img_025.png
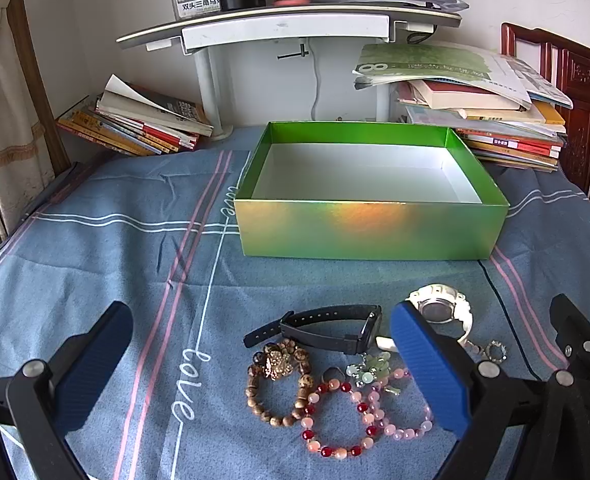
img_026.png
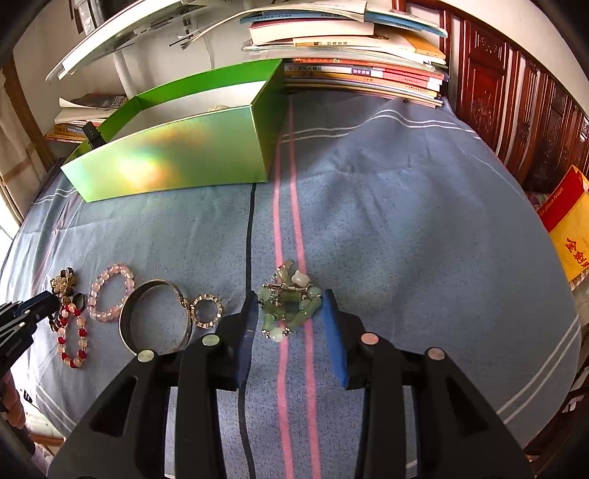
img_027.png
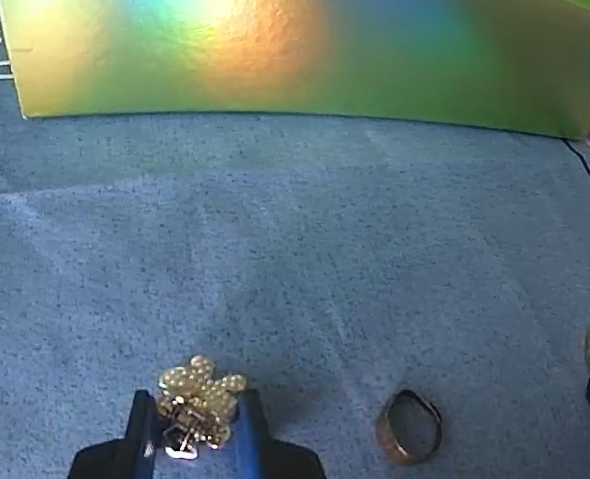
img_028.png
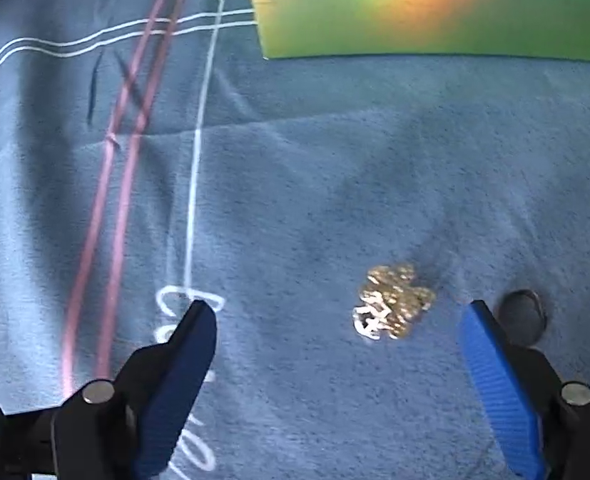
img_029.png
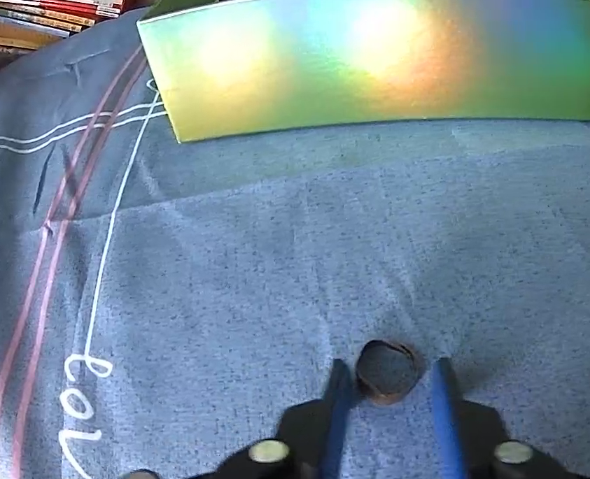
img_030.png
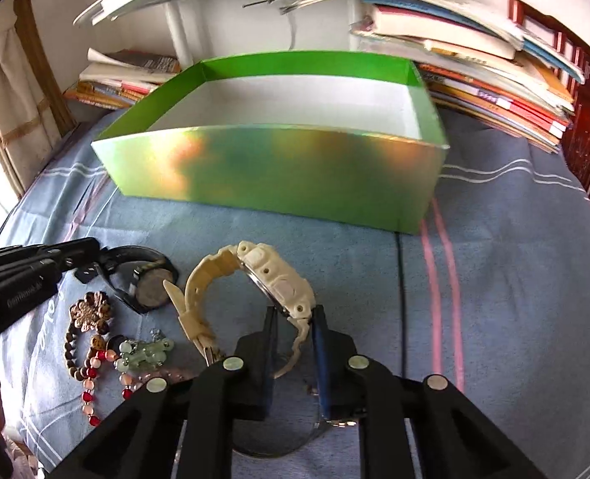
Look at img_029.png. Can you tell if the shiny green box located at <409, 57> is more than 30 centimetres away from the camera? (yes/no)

no

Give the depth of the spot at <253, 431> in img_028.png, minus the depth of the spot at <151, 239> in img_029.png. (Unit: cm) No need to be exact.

-6 centimetres

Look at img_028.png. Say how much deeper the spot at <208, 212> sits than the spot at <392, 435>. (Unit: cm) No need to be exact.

around 5 centimetres

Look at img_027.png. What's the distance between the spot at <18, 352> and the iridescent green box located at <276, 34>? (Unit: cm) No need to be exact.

around 14 centimetres

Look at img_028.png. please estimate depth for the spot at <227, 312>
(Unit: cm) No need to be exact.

around 15 centimetres

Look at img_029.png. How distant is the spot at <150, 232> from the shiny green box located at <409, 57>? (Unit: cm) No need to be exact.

around 14 centimetres

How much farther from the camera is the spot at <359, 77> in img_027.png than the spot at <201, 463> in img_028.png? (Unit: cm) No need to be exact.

8 centimetres

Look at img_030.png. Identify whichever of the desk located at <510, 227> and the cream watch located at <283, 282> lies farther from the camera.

the desk

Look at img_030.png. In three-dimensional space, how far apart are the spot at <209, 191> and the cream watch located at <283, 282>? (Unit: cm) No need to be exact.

around 11 centimetres

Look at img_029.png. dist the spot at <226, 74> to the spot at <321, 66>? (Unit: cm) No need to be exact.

around 4 centimetres

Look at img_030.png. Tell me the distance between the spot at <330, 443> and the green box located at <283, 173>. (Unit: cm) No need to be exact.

around 15 centimetres

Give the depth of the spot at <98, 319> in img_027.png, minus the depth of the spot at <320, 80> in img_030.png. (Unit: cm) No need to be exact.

-13 centimetres

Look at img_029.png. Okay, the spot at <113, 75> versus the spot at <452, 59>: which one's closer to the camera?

the spot at <452, 59>

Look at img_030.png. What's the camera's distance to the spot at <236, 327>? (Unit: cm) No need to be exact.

around 14 centimetres

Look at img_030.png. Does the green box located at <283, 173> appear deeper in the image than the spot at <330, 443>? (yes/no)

yes

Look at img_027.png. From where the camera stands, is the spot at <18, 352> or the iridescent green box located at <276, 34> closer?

the spot at <18, 352>

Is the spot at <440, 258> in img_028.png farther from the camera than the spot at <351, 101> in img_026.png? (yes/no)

no

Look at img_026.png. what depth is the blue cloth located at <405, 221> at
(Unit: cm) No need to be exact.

around 15 centimetres

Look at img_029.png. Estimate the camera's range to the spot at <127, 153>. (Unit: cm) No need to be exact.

around 23 centimetres

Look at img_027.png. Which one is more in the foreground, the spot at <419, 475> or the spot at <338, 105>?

the spot at <419, 475>

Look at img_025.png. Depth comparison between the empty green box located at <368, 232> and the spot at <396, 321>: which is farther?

the empty green box located at <368, 232>

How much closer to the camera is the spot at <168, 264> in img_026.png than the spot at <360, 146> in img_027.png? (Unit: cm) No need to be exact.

5 centimetres

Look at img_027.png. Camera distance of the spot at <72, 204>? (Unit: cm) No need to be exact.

around 16 centimetres

